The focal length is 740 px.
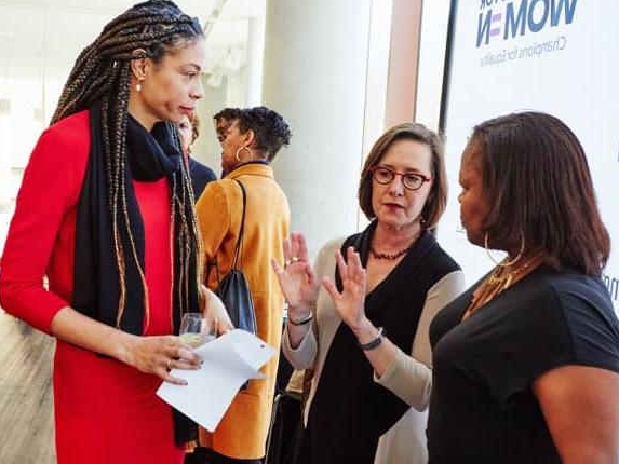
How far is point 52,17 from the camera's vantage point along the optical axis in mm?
9162

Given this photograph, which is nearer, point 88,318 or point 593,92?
point 88,318

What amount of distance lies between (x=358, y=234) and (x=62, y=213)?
87 centimetres

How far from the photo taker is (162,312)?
1.77 m

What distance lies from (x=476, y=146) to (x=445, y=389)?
0.48 m

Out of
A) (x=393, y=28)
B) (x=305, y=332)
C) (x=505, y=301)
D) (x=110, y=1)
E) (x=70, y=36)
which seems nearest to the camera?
(x=505, y=301)

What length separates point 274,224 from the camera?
3.03m

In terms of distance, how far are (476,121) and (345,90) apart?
61.7 inches

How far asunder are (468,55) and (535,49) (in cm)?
59

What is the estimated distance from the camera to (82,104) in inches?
69.1

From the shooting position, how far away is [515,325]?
1310mm

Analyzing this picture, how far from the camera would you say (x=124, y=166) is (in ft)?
5.56

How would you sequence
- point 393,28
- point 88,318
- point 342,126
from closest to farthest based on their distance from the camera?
point 88,318
point 393,28
point 342,126

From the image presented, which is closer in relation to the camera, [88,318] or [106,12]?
[88,318]

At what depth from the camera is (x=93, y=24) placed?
9595 millimetres

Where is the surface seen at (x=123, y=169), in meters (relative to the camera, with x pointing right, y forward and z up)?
(-0.43, 1.69, 0.14)

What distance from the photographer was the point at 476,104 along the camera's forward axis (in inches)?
115

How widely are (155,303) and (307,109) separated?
278cm

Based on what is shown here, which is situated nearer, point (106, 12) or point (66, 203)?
point (66, 203)

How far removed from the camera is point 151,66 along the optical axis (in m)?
1.74

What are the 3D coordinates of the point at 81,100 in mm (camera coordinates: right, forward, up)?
(-545, 1747, 314)

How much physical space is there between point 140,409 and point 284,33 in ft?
10.2

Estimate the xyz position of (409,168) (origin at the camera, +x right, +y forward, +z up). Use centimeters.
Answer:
(27, 196, 17)
